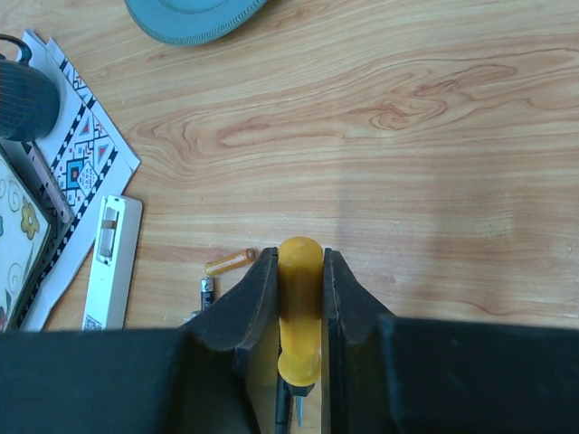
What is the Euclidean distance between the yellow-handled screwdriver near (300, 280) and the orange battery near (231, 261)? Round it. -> 0.17 meters
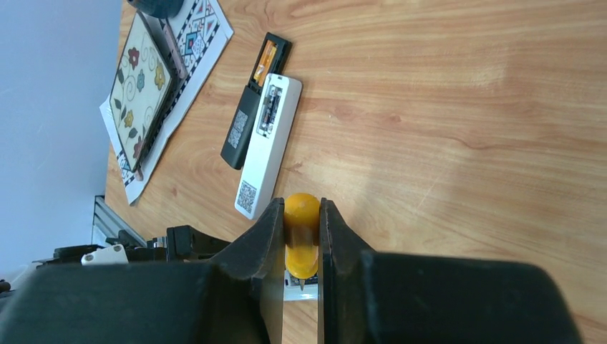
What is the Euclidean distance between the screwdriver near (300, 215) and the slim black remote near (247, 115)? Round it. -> 0.23 meters
